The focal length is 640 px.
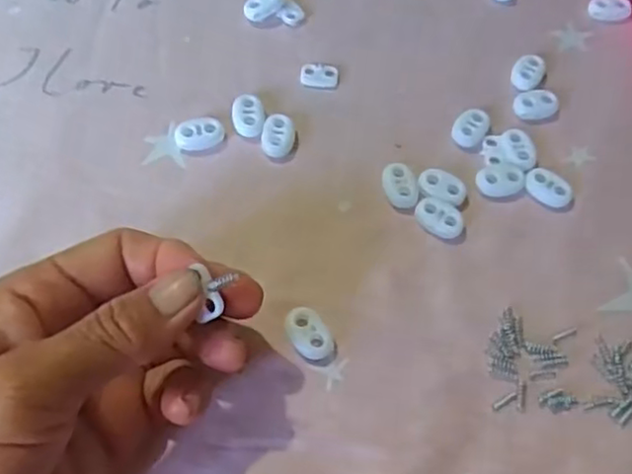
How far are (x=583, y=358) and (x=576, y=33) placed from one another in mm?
181

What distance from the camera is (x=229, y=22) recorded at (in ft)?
1.081

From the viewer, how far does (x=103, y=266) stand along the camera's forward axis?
0.215 m

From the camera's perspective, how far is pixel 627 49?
0.333m

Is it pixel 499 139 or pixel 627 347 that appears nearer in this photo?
pixel 627 347

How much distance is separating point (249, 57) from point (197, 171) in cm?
7.1

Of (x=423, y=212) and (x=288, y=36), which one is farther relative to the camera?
(x=288, y=36)

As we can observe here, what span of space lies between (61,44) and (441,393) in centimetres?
24.6

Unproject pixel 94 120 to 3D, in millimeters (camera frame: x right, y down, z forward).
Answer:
(-104, -54, 297)

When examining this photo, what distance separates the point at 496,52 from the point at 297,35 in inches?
4.08

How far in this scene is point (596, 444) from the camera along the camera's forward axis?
243 millimetres

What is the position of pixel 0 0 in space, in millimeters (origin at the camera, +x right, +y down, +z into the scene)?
(-163, -122, 328)

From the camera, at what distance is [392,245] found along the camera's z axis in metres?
0.278

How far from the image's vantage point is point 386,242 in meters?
0.278

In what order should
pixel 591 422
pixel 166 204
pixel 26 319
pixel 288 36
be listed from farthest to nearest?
pixel 288 36
pixel 166 204
pixel 591 422
pixel 26 319

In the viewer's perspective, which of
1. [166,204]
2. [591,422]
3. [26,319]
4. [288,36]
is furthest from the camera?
[288,36]

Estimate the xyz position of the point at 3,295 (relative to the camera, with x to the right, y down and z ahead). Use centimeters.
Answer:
(-9.9, 1.9, 20.0)

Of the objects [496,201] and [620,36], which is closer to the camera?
[496,201]

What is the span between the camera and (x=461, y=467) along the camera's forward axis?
0.770 ft

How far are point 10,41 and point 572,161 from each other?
280mm

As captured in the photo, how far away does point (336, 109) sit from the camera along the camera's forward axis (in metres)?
0.309

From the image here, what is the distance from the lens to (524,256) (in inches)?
10.93

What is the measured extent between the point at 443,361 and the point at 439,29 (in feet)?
0.596
